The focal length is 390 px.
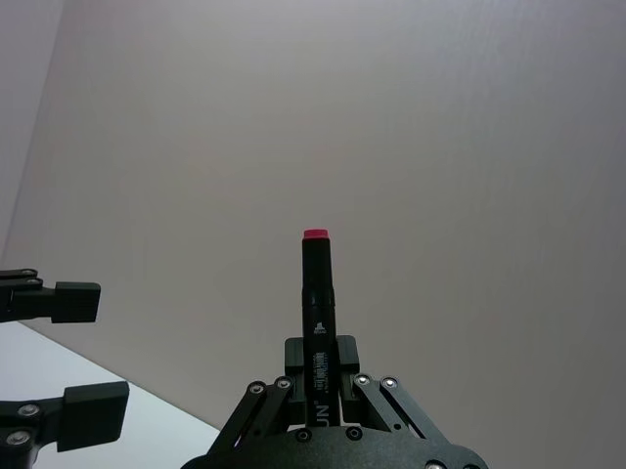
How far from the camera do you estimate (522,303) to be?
0.357 m

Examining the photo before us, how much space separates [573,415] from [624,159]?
8.98 inches

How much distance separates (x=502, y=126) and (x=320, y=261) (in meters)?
0.312

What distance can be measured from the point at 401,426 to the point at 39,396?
1.681 ft

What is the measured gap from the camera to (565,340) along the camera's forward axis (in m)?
0.339

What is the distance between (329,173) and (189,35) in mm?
319

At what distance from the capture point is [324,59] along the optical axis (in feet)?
1.537

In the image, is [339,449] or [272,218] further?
[272,218]

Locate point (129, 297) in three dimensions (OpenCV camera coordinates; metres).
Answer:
(-0.268, 0.093, 0.568)

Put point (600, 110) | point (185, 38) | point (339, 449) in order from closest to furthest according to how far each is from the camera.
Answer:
point (339, 449) → point (600, 110) → point (185, 38)

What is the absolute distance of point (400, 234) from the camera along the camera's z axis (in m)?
0.411

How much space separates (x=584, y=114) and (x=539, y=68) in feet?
0.203

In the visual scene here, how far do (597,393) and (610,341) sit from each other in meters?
0.046

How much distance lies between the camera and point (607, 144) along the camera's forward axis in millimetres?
340

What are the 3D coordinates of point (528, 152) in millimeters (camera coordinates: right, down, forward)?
(209, -79, 366)

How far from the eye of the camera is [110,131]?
620 millimetres

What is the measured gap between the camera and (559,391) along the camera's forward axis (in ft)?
1.109

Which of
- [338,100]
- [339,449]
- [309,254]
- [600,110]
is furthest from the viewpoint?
[338,100]

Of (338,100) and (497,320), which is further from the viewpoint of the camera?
(338,100)

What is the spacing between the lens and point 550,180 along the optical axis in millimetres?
356

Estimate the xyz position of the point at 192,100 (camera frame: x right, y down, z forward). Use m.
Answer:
(-0.170, -0.193, 0.550)

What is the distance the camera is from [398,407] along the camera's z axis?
0.125m

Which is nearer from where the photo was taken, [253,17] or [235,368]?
[235,368]
